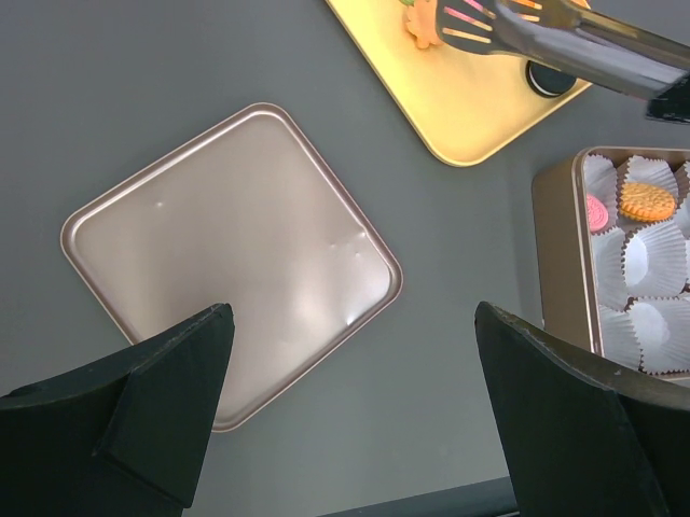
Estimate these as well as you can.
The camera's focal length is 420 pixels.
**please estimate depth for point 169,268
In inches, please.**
12 in

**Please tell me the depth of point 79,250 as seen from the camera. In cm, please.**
29 cm

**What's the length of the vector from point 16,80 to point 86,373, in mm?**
317 mm

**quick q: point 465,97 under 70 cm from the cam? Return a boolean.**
true

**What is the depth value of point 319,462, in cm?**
31 cm

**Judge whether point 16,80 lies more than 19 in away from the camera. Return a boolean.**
false

